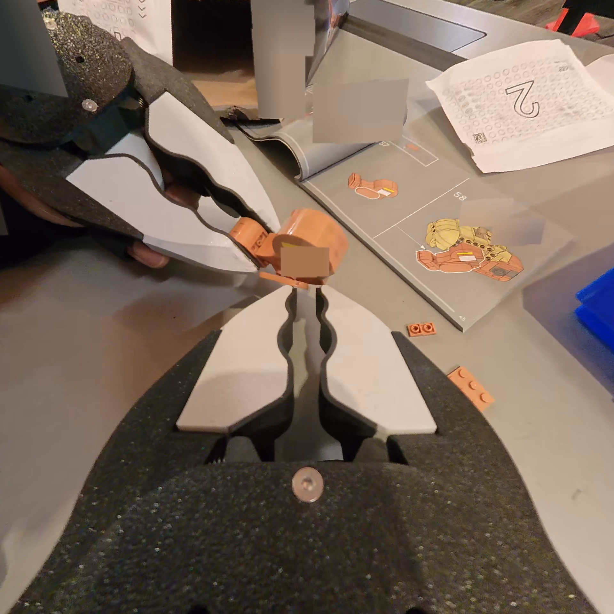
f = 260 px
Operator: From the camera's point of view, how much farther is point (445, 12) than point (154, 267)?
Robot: approximately 10.7 in
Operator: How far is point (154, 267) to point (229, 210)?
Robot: approximately 2.4 in
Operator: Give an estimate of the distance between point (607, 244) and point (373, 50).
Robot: approximately 15.5 in
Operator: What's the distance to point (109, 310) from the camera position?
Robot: approximately 7.8 in
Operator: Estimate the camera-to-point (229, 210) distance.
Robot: approximately 6.9 in
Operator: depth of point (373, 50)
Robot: approximately 14.7 in
